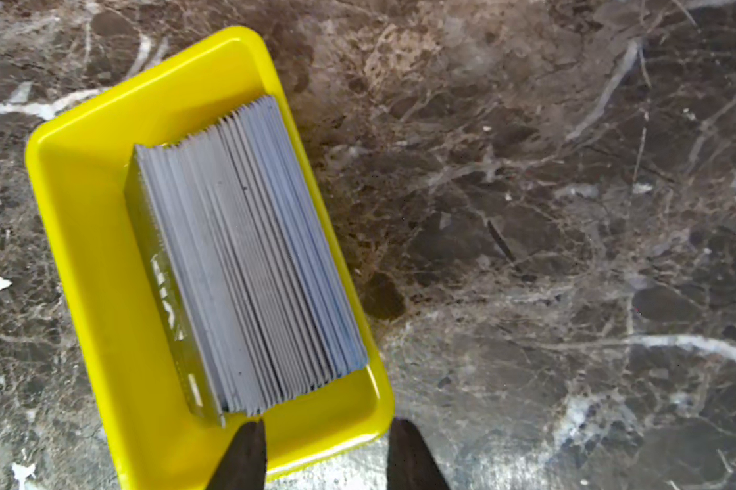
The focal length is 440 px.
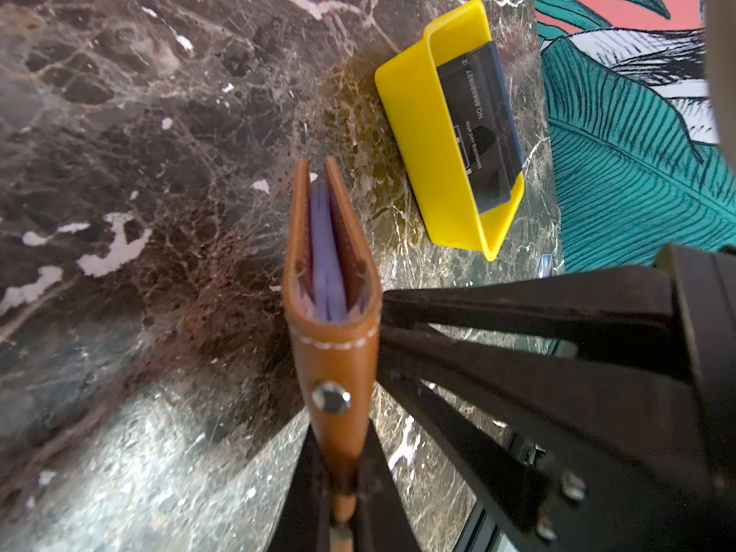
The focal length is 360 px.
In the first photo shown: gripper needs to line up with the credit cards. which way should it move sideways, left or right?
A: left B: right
A
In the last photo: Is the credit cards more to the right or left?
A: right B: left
A
